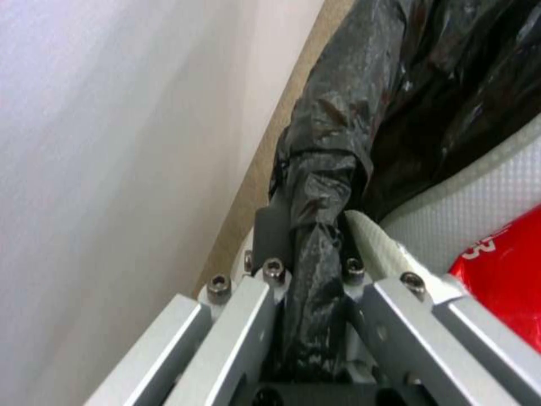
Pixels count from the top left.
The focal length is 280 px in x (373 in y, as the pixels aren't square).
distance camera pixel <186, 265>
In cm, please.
Approximately 42.5 centimetres.
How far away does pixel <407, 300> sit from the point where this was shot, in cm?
Approximately 8.0 centimetres.
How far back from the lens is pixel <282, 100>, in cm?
Approximately 58.5 centimetres.
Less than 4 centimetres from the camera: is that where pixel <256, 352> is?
No.
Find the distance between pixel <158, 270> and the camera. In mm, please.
Approximately 362 millimetres.
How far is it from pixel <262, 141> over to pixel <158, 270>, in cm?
Approximately 27.6 centimetres.
